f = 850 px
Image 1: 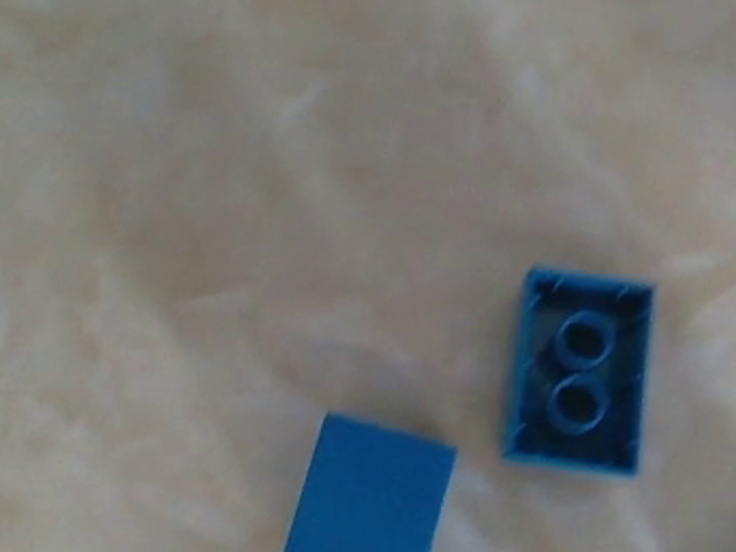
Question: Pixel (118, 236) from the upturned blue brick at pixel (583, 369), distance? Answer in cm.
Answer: They're about 13.2 cm apart.

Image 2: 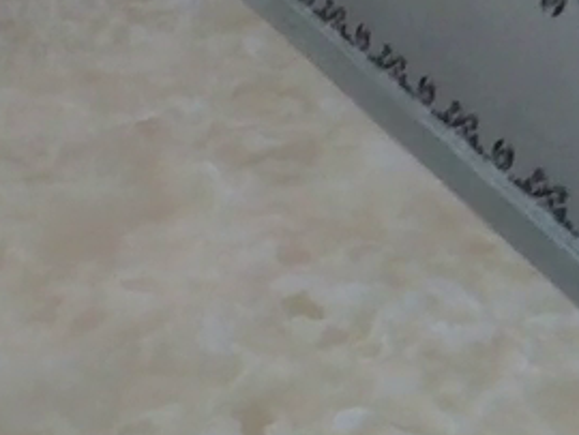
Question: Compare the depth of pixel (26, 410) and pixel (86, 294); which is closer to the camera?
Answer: Pixel (26, 410) is closer to the camera.

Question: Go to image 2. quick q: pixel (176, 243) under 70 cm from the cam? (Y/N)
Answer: Y

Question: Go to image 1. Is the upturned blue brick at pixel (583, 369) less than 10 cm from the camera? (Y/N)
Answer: N

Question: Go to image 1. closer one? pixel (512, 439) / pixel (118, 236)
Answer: Pixel (512, 439) is nearer.

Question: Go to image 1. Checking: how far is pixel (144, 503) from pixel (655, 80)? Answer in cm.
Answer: Roughly 18.6 cm.

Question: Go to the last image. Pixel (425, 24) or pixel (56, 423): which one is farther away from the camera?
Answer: Pixel (425, 24) is the more distant one.

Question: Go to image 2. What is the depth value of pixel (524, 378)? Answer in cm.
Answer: Maybe 25.9 cm.

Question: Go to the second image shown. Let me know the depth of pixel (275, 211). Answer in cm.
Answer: 30.9 cm.

